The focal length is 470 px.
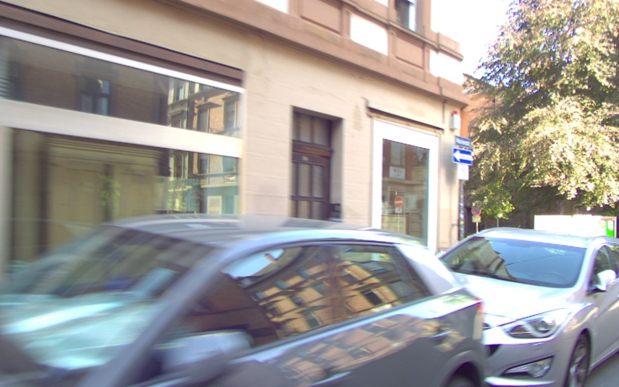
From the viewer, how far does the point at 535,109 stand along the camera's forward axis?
2425 cm

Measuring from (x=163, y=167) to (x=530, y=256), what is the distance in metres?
5.42

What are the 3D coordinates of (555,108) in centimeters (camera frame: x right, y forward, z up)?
(1101, 2307, 362)

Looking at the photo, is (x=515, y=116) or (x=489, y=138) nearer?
(x=515, y=116)

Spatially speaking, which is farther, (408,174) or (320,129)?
(408,174)

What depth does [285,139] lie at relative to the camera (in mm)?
7044

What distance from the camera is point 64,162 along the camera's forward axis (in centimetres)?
509

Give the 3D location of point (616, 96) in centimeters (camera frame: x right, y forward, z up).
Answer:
(1357, 2311, 409)

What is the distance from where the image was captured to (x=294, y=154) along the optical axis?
756cm

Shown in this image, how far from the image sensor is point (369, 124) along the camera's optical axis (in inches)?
334

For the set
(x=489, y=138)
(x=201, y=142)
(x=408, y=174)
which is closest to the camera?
(x=201, y=142)

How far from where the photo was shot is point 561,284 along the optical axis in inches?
188

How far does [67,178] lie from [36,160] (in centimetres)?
37

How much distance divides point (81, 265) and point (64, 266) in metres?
0.07

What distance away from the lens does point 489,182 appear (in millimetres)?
26001

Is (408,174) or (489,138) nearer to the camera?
(408,174)

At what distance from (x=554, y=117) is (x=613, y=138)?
8.24 feet

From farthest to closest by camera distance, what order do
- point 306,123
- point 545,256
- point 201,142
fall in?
point 306,123 → point 545,256 → point 201,142

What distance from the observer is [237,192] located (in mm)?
6421

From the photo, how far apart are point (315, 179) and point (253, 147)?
210 centimetres

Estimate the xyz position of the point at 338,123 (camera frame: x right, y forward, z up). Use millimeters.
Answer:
(451, 8089, 1109)

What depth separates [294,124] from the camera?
7.63 metres

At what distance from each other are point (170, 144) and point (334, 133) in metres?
3.29
